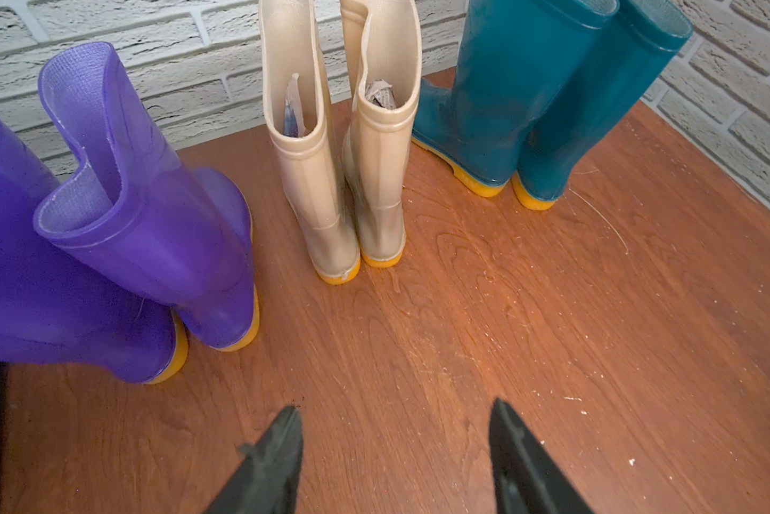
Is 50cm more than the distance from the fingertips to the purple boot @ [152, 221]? Yep
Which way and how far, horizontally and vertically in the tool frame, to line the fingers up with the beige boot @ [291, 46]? 9.2cm left, 6.7cm up
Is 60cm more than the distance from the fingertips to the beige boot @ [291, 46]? Yep
